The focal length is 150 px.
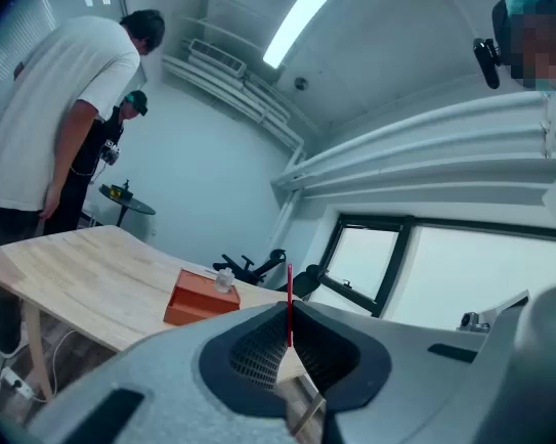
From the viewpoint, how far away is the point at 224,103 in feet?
7.418

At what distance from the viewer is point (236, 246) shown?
98.03 inches

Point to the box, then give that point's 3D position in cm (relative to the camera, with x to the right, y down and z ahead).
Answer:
(201, 299), at (-26.4, 26.3, 46.8)

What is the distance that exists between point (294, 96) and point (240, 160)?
1375mm

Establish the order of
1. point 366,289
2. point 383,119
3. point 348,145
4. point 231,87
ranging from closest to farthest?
point 348,145 < point 366,289 < point 383,119 < point 231,87

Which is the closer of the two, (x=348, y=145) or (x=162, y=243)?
(x=348, y=145)

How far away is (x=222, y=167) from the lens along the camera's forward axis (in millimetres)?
2336

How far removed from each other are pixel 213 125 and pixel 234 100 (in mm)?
528

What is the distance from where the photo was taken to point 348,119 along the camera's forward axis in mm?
2056

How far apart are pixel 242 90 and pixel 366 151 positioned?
1.967m

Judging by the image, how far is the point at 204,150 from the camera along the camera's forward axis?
7.202 ft

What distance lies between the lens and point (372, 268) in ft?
4.462

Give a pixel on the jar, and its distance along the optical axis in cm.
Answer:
(224, 282), 55.1 cm

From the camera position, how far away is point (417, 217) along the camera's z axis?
1108 mm

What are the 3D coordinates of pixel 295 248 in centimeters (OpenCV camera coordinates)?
(23.5, 35.5, 206.6)

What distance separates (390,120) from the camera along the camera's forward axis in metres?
1.432

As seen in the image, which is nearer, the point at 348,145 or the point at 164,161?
the point at 348,145

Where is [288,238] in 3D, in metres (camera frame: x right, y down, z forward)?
(0.156, 0.258, 2.338)

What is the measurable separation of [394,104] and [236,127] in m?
2.396
